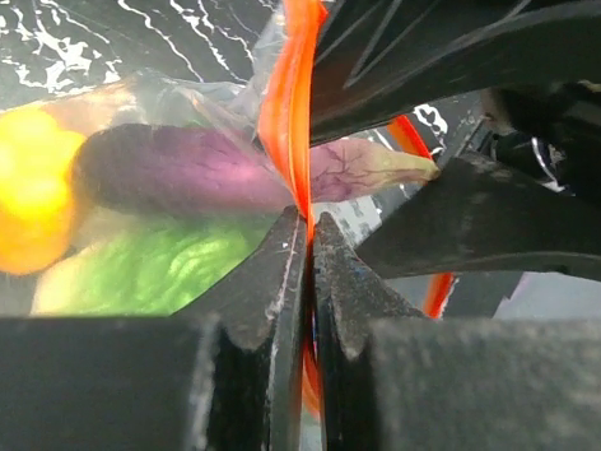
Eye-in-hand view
> Does the yellow-orange toy pepper at <15, 184> sit on the left-hand side of the gripper in this picture? Return a boolean.
true
> Along the line the hand is pointing, how far ahead of the fingertips does the yellow-orange toy pepper at <15, 184> lie?
approximately 71 mm
